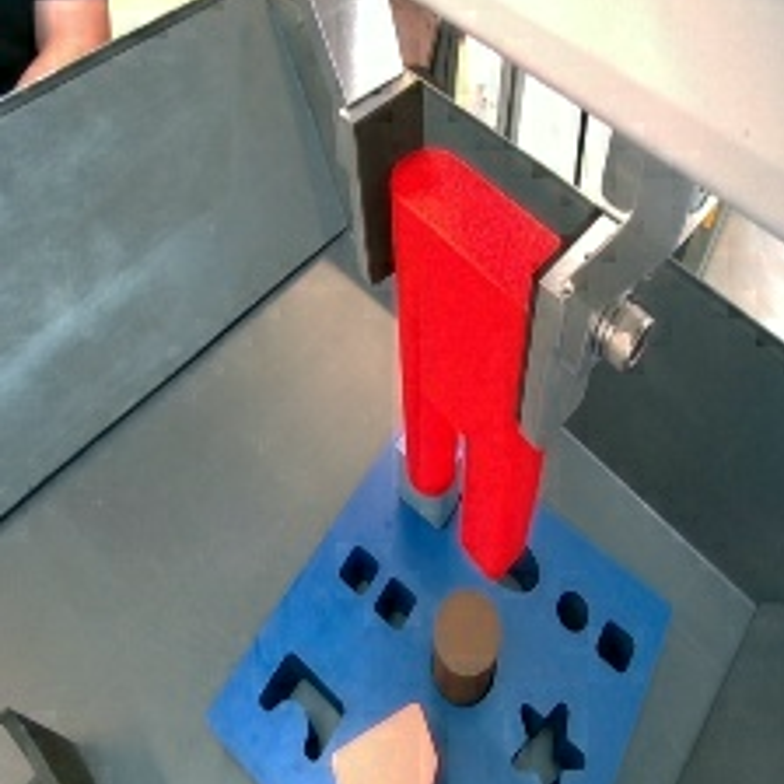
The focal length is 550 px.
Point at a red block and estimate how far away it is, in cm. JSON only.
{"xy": [467, 257], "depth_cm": 12.5}
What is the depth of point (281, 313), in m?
0.559
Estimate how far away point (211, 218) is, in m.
0.536
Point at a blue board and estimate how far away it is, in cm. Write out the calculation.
Location: (355, 624)
Edge pixels: (263, 626), (622, 757)
Span in the image = √((622 - 263)² + (757 - 626)²) = 382 px
Actual span ≈ 24.3 cm
Depth = focal length × actual span / span in the image = 550 × 24.3 / 382 = 35.0 cm
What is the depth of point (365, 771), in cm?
28.8
